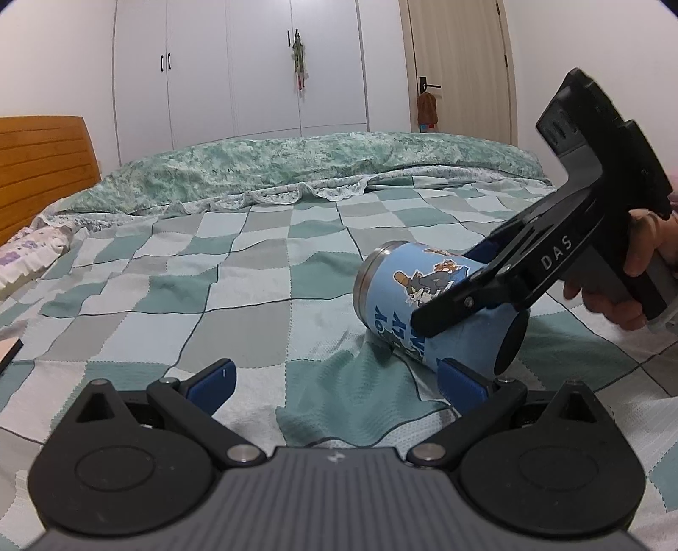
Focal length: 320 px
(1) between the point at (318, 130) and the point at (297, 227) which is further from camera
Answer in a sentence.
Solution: The more distant is the point at (318, 130).
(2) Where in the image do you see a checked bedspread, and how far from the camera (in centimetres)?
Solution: (254, 276), 39.4 cm
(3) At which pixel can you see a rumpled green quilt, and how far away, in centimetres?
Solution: (297, 165), 88.5 cm
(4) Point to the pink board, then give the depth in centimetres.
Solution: The camera can't see the pink board from here.
